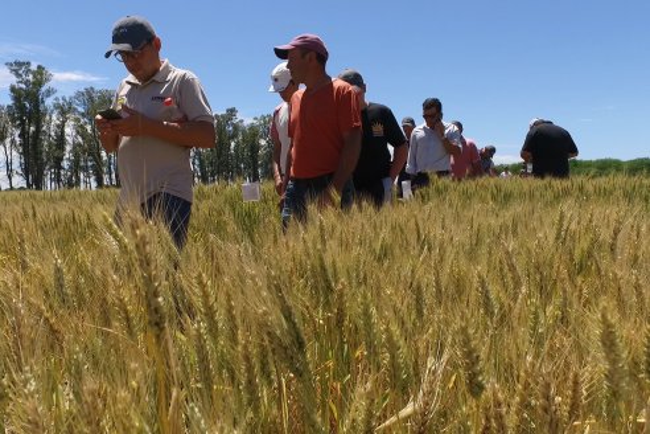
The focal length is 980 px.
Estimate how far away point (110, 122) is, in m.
4.483
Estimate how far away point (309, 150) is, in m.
5.176
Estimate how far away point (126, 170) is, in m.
4.715
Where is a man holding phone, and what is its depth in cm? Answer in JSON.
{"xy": [153, 127], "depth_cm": 448.9}
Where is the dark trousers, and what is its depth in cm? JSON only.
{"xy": [167, 215], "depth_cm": 454.9}
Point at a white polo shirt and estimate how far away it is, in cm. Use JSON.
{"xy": [153, 152], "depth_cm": 466.6}
